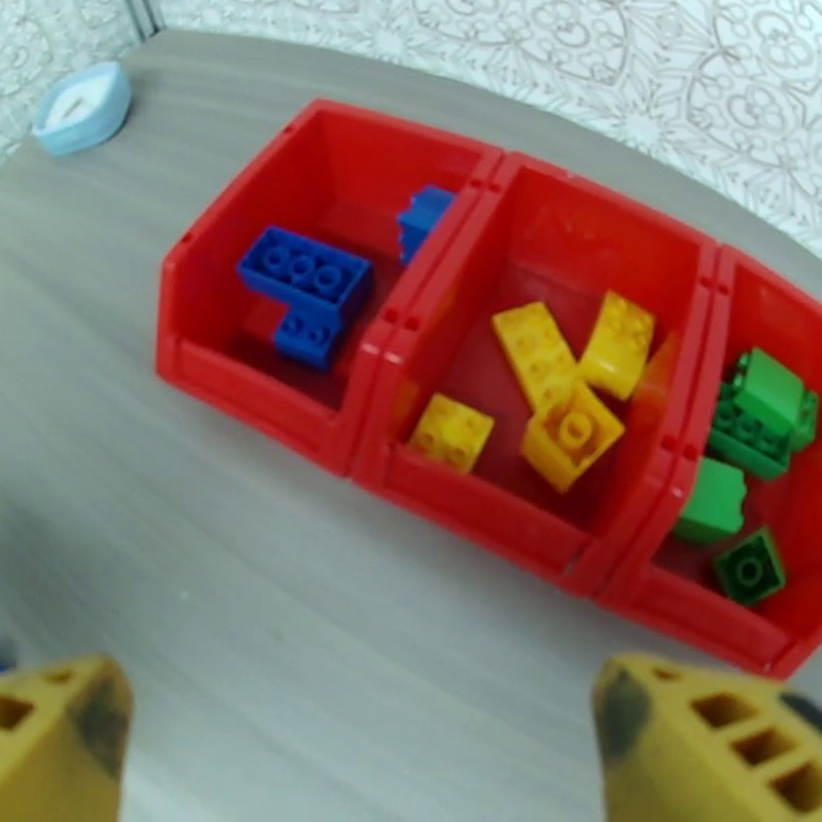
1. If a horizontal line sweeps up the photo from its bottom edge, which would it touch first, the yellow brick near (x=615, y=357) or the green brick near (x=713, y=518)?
the green brick
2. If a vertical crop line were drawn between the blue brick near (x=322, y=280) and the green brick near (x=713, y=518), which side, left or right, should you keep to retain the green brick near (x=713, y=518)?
right
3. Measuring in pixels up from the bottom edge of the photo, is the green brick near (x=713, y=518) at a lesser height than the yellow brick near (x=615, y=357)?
yes
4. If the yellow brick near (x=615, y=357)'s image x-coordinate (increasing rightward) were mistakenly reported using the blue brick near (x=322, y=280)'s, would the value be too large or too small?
too small
